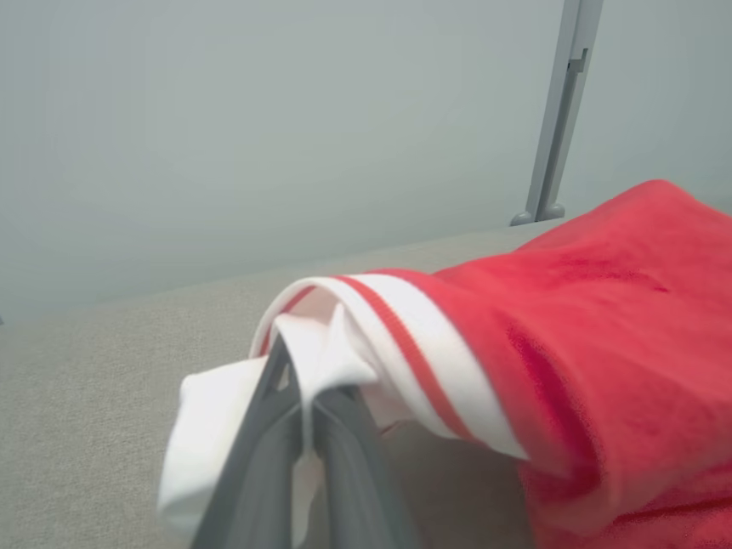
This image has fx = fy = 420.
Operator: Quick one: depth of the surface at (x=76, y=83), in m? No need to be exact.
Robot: 0.49
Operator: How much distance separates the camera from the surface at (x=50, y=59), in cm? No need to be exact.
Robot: 47
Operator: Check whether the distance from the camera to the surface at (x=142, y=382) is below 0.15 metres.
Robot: No
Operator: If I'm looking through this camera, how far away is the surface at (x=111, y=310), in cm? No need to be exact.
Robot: 35
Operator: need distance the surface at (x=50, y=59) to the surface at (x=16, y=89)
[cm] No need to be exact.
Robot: 6
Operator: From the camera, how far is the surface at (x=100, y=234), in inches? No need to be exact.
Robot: 23
